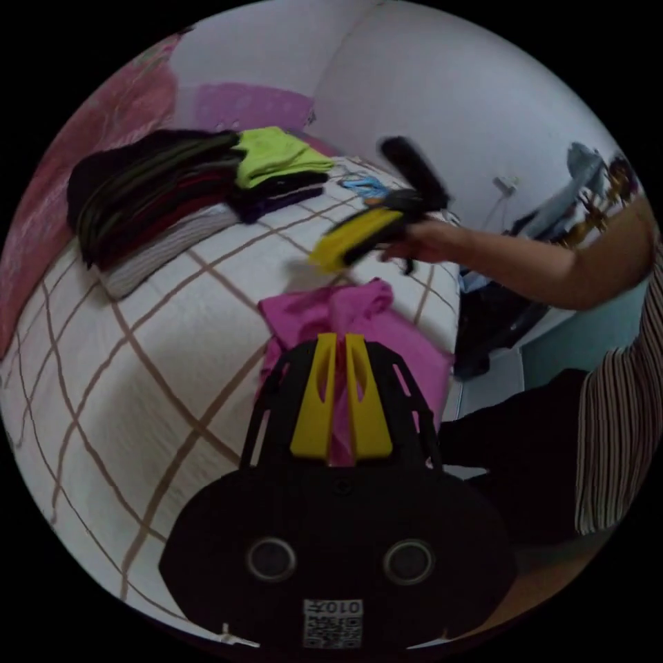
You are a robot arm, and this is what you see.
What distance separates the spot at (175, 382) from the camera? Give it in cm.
Around 22.1 cm.
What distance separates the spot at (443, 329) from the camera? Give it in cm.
Around 48.4 cm.
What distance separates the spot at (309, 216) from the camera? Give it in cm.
Around 52.6 cm.
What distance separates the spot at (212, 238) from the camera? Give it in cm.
Around 36.3 cm.
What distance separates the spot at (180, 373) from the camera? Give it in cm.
Around 23.0 cm.
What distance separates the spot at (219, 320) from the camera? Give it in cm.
Around 28.9 cm.
